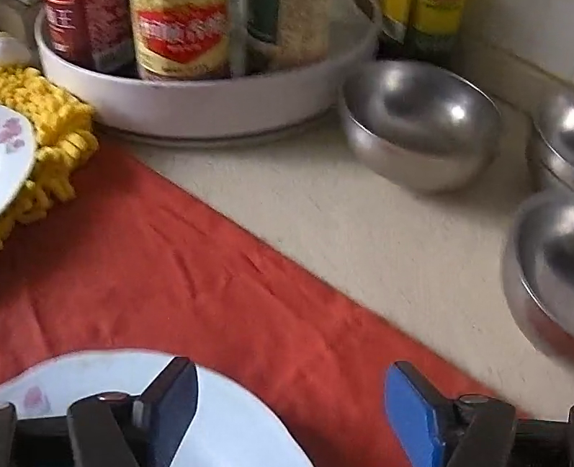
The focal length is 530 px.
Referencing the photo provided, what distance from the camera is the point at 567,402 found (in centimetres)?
25.3

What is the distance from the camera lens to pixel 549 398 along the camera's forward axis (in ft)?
0.83

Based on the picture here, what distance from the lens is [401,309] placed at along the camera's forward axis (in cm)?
28.8

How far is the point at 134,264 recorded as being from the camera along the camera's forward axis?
293 mm

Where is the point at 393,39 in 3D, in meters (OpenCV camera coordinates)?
(0.089, -0.164, 0.423)

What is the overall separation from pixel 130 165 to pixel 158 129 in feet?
0.10

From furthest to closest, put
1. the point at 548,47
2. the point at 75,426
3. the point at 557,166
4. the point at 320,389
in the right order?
1. the point at 548,47
2. the point at 557,166
3. the point at 320,389
4. the point at 75,426

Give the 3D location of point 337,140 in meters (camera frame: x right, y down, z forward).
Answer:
(0.037, -0.068, 0.386)

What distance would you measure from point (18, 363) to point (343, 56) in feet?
0.95

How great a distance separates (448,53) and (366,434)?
334 mm

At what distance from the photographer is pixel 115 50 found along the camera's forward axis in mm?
362

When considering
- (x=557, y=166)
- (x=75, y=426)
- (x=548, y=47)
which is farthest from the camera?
(x=548, y=47)

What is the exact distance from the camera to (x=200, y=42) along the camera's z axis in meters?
0.31

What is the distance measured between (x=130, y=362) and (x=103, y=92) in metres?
0.20

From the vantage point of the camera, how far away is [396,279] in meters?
0.30

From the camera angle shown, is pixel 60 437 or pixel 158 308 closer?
pixel 60 437

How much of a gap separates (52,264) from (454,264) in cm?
23.9

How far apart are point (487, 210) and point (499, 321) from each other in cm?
9.2

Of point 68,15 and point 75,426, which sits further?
point 68,15

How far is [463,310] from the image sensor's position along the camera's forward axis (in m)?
0.29

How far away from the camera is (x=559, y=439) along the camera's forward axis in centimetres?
8.0

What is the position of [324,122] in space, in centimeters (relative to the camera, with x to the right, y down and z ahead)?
(2.8, -8.5, 40.0)
